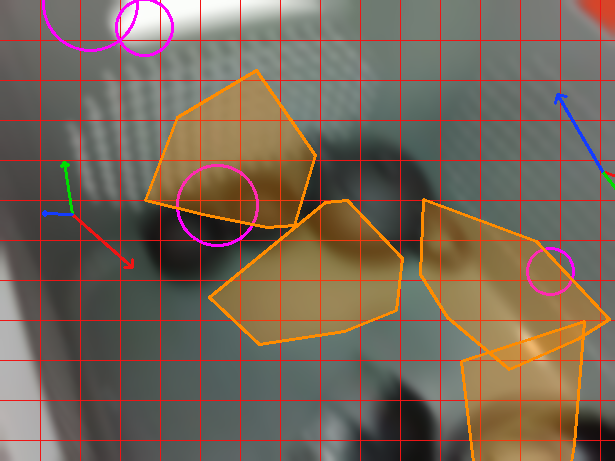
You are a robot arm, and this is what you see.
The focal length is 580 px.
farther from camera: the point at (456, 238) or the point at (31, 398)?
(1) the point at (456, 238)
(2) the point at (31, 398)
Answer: (1) the point at (456, 238)
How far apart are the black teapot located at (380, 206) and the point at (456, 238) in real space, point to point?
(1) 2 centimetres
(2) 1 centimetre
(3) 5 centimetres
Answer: (3) 5 centimetres
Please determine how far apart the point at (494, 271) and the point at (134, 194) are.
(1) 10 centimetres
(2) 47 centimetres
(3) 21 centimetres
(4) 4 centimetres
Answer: (3) 21 centimetres
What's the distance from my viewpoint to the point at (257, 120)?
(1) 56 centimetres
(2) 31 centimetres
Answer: (2) 31 centimetres
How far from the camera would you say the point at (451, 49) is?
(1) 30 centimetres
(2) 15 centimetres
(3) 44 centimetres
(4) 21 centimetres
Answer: (1) 30 centimetres
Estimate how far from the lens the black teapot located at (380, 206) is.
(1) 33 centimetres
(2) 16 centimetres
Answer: (1) 33 centimetres
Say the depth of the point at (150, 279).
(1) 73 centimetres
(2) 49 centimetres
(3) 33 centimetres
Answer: (3) 33 centimetres
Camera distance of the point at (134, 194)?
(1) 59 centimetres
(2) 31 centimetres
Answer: (2) 31 centimetres
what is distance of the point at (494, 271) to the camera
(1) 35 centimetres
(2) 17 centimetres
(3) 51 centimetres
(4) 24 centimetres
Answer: (1) 35 centimetres
